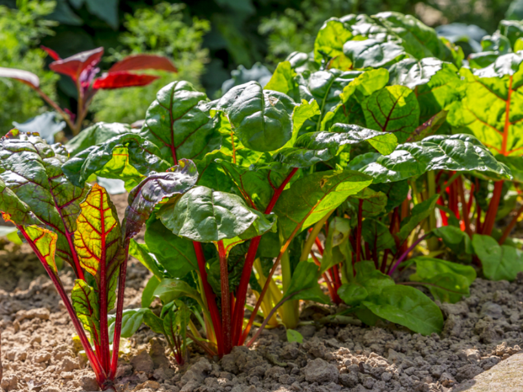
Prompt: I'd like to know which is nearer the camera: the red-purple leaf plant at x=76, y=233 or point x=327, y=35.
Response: red-purple leaf plant at x=76, y=233

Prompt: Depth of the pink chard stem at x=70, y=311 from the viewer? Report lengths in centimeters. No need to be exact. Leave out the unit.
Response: 84

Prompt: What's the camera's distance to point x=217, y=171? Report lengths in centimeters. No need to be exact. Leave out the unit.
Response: 88

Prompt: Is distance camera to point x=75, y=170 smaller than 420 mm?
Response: No.

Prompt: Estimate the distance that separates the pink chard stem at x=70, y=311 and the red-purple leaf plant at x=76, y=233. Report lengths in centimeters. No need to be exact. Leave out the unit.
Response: 7

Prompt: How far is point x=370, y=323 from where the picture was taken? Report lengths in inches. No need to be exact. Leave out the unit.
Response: 37

